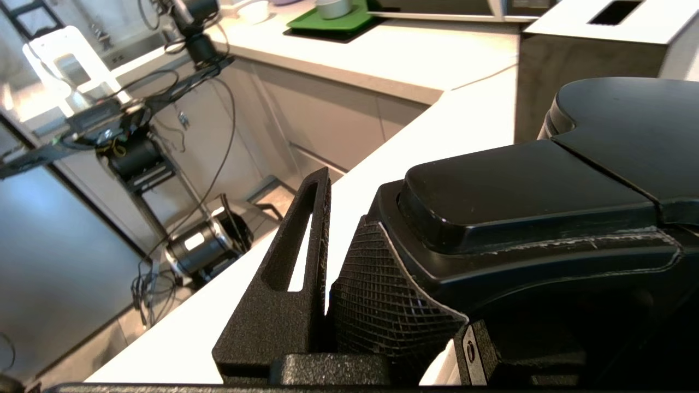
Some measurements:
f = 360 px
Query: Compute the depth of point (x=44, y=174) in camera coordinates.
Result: About 1.151 m.
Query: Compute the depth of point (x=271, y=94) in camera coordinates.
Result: About 1.159 m.
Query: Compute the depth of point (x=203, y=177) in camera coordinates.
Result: About 1.435 m.
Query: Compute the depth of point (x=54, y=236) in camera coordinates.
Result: About 1.244 m.
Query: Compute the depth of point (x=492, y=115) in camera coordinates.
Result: About 0.521 m.
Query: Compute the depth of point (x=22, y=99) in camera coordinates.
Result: About 1.203 m.
